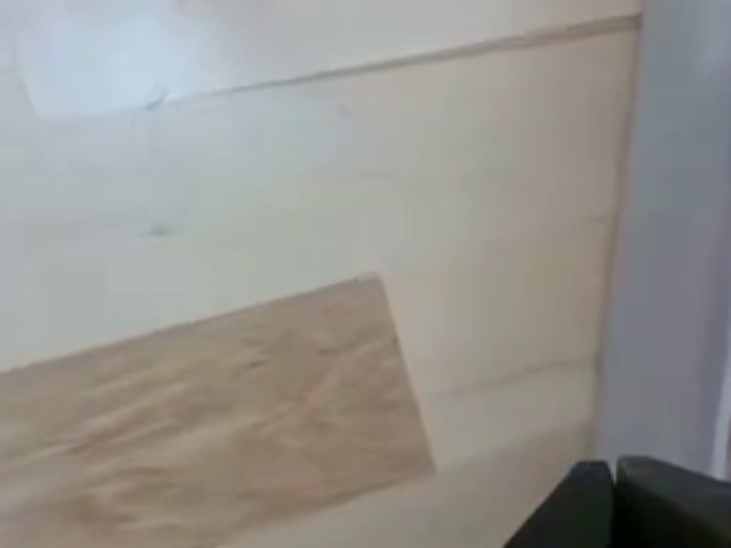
closer: the spot at pixel x=727, y=90 or the spot at pixel x=622, y=50 - the spot at pixel x=727, y=90
distance from camera to the spot at pixel x=562, y=510 - 83 mm
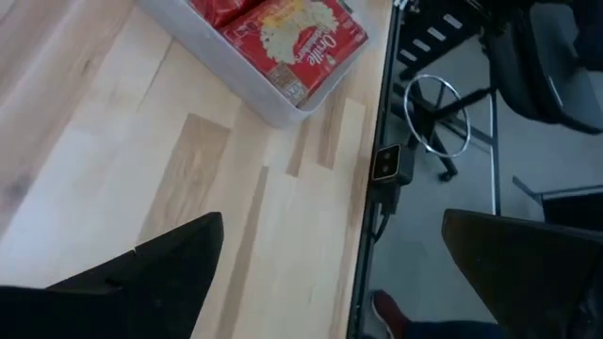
closer: the spot at pixel x=427, y=204 or the spot at pixel x=588, y=141 - the spot at pixel x=427, y=204
distance from camera to the spot at pixel x=108, y=151 - 272 mm
